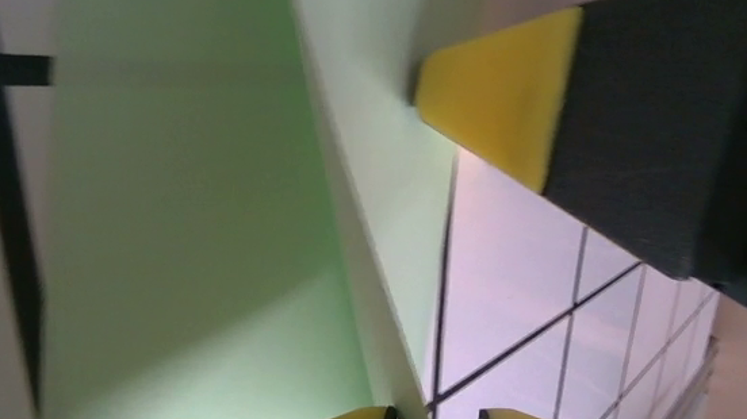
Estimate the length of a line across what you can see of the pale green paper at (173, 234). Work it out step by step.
Physical span ≈ 5.5 cm
Edges: (50, 231), (337, 238)
Span in the image = sqrt((337 - 50)^2 + (238 - 231)^2) = 287 px
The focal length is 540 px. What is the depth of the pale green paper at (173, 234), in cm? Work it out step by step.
Depth = focal length * physical span / span in the image = 540 * 5.5 / 287 = 10.3 cm
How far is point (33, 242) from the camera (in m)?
0.076
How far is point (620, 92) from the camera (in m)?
0.097
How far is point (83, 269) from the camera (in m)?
0.082
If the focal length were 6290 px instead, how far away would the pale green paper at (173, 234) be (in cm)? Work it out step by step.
Depth = focal length * physical span / span in the image = 6290 * 5.5 / 287 = 120.5 cm
